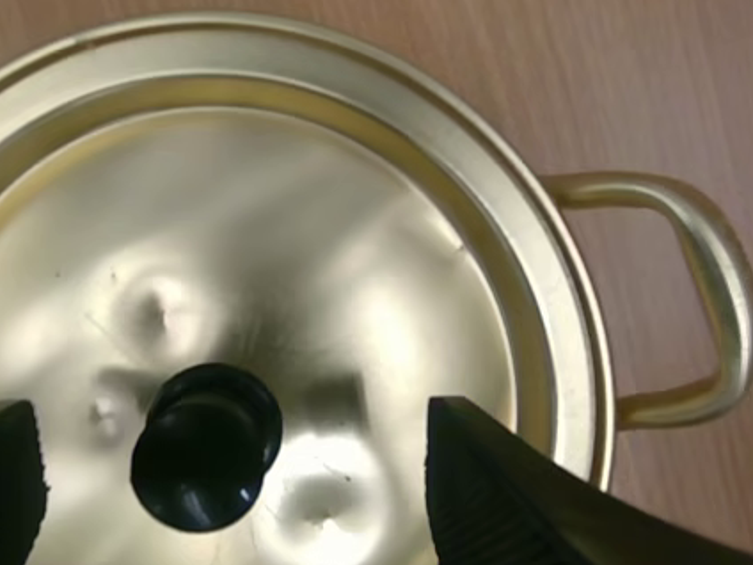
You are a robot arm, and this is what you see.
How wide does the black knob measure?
approx. 2.4 cm
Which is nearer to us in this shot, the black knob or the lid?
the black knob
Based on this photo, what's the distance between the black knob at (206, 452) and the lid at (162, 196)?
approx. 6.0 cm
